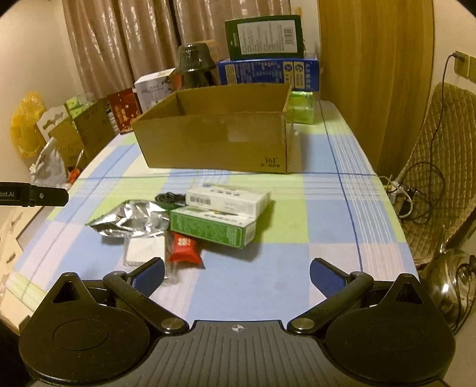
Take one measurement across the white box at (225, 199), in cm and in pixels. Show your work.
True size ≈ 13.0 cm
Endpoints: (185, 194), (266, 206)
Size in pixels = √((266 − 185)² + (206 − 194)²) = 82 px
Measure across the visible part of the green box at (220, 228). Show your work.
True size ≈ 12.4 cm
Endpoints: (170, 219), (254, 234)
Size in pixels = √((254 − 170)² + (234 − 219)²) = 85 px
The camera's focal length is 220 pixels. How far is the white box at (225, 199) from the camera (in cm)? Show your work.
Distance = focal length × true size ÷ size in pixels = 220 × 13.0 ÷ 82 = 34.9 cm
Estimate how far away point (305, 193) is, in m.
0.39
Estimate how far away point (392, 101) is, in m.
0.65
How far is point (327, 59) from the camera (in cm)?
60.6
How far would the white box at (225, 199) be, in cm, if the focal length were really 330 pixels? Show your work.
Distance = focal length × true size ÷ size in pixels = 330 × 13.0 ÷ 82 = 52.3 cm
